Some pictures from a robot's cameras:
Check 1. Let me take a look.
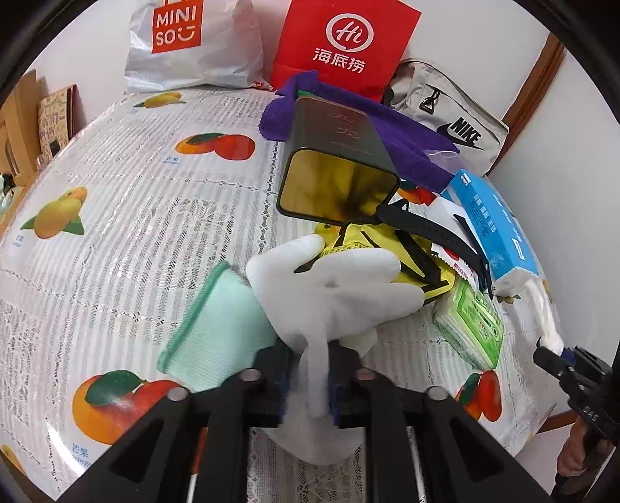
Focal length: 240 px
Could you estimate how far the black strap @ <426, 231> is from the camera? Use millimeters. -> Approximately 158 mm.
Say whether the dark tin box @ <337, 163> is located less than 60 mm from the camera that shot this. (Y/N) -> N.
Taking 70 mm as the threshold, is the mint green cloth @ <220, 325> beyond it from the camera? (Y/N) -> Y.
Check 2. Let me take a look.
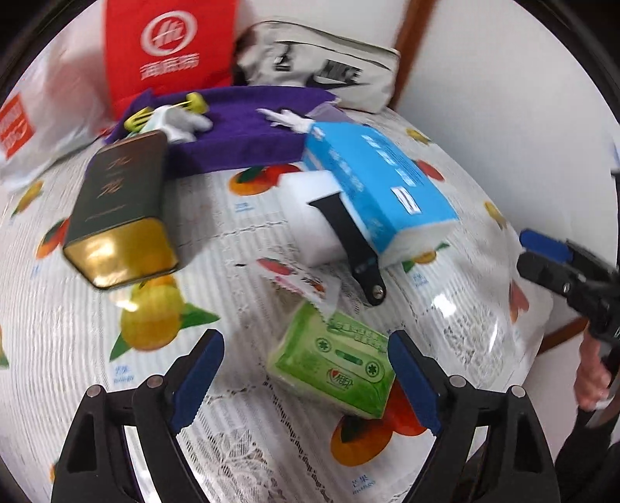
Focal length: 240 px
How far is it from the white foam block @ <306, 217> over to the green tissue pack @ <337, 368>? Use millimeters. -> Approximately 107 mm.
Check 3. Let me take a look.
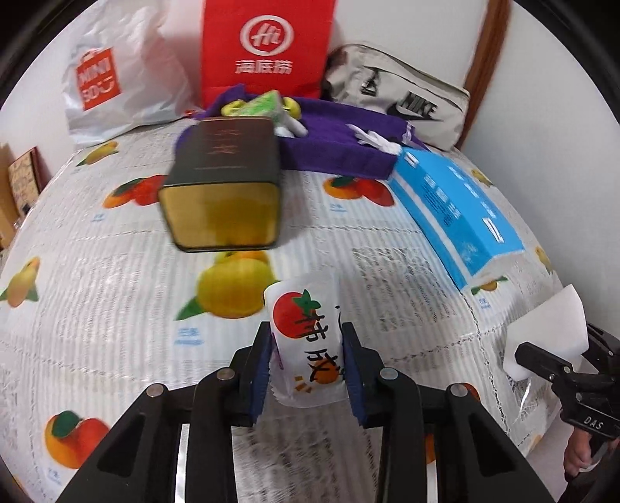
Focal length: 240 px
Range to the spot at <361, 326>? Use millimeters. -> Approximately 153 mm.
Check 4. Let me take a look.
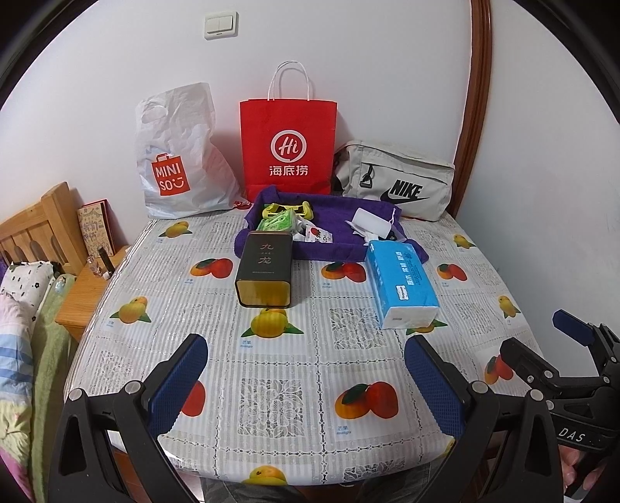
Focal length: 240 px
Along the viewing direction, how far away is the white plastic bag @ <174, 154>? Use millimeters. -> Approximately 408 mm.
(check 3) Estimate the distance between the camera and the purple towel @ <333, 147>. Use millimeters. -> Approximately 234 mm.
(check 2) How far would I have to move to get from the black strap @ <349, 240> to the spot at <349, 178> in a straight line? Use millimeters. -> Approximately 57 mm.
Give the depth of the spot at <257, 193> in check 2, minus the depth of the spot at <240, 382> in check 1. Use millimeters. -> 149 mm.
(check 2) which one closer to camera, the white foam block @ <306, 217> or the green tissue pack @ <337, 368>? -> The green tissue pack.
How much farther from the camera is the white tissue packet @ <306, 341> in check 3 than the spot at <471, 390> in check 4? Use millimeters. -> 43 mm.
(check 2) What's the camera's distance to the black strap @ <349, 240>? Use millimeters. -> Approximately 171 mm.
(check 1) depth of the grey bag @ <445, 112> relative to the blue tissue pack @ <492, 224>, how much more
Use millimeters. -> Approximately 157 mm.
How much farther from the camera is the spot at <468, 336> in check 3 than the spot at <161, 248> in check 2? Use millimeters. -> 22 mm.
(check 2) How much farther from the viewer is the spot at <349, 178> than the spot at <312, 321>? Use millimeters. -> Approximately 52 mm.
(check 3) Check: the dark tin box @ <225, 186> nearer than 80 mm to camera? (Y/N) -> N.
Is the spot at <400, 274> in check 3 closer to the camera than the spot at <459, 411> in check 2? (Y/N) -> N.
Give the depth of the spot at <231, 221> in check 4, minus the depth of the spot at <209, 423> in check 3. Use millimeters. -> 489 mm.
